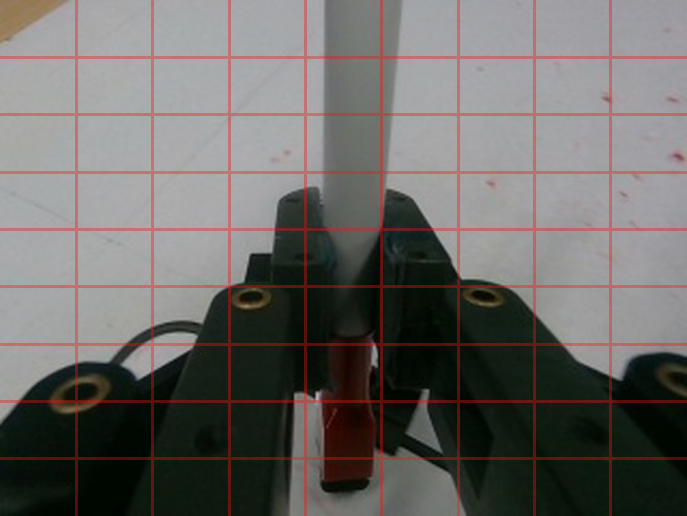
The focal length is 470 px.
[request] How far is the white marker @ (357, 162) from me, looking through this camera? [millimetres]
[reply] Roughly 69 millimetres.
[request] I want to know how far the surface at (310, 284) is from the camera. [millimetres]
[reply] Roughly 77 millimetres.
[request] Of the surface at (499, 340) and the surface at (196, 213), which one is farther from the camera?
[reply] The surface at (196, 213).
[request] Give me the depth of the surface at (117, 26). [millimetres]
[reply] Roughly 253 millimetres.
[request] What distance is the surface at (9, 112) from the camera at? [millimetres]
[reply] Roughly 208 millimetres.
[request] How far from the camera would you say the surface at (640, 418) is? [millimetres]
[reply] Roughly 59 millimetres.
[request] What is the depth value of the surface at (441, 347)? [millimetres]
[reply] Roughly 79 millimetres.
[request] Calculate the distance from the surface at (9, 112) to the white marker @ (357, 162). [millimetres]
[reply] Roughly 217 millimetres.
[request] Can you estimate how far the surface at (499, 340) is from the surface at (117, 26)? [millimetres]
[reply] Roughly 278 millimetres.
